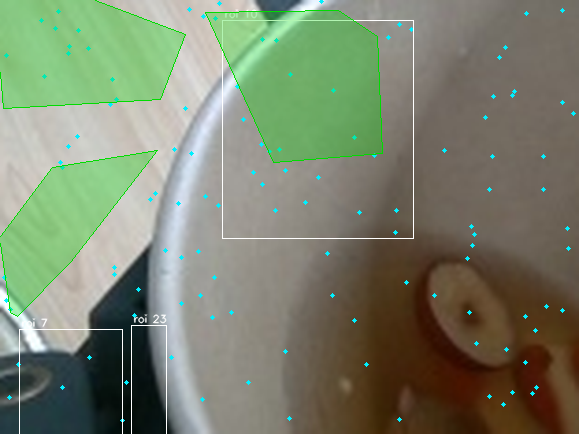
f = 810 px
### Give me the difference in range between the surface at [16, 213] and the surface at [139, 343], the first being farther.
About 28.5 centimetres

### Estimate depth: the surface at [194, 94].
About 44.9 centimetres

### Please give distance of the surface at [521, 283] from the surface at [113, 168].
About 29.3 centimetres

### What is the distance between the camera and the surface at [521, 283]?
About 13.5 centimetres

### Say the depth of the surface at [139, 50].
About 44.3 centimetres

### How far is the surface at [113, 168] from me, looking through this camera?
About 40.0 centimetres

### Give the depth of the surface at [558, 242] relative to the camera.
About 12.8 centimetres

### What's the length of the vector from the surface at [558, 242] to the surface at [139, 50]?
About 34.9 centimetres

